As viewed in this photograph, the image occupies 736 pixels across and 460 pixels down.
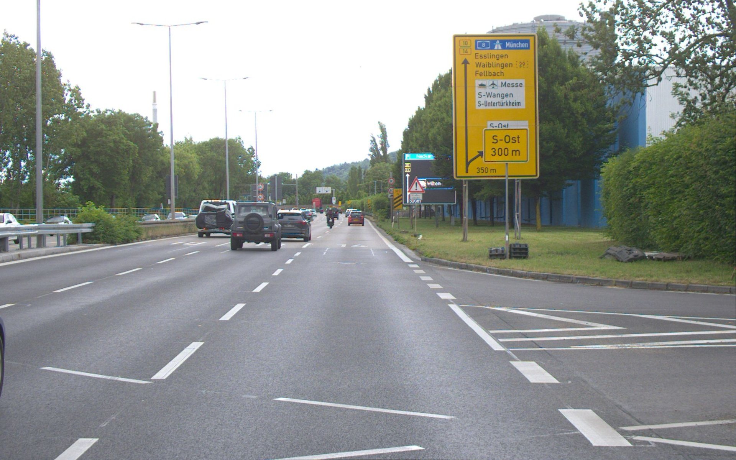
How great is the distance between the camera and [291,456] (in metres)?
8.32

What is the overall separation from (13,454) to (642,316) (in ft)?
40.3

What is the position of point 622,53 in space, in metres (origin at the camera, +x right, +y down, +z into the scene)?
(8.43, -5.62, 43.12)

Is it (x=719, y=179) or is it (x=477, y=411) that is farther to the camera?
(x=719, y=179)

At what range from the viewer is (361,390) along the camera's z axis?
11.2 metres

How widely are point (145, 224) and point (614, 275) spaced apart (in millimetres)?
30269

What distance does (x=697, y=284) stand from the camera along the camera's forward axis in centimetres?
2453

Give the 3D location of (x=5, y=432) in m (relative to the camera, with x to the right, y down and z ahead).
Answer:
(-2.48, 1.41, 9.03)

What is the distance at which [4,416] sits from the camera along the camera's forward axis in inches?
381

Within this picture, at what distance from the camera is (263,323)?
1709 centimetres

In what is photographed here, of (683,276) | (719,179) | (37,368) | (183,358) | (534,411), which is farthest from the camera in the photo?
(719,179)

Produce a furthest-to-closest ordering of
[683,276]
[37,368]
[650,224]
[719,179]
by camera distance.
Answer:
[650,224] → [719,179] → [683,276] → [37,368]

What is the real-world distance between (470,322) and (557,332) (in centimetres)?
164

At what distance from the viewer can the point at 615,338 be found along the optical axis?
15597mm

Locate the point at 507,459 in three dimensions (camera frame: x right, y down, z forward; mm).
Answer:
(886, 1452, 8191)

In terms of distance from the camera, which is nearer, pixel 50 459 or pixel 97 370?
pixel 50 459

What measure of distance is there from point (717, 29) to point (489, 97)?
30.7 feet

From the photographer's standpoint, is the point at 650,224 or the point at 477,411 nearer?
the point at 477,411

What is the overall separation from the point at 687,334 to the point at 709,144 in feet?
49.5

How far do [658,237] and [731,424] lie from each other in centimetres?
2806

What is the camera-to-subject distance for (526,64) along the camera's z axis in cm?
5022

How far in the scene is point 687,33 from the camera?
125 ft

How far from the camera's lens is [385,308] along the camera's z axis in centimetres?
1960
